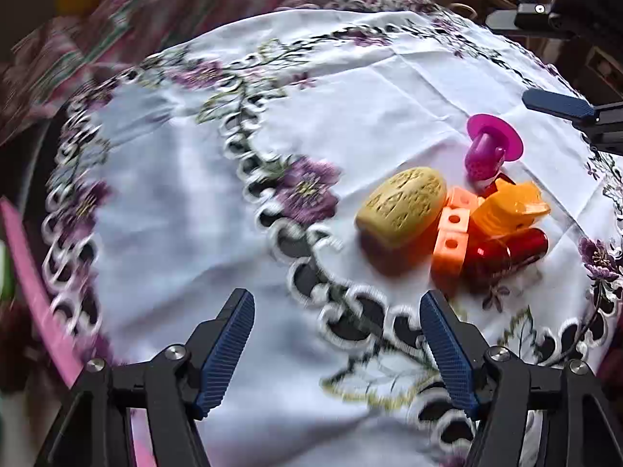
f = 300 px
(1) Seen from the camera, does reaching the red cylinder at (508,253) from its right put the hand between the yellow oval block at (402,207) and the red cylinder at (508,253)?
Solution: no
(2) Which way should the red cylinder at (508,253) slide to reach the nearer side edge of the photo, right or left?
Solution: right
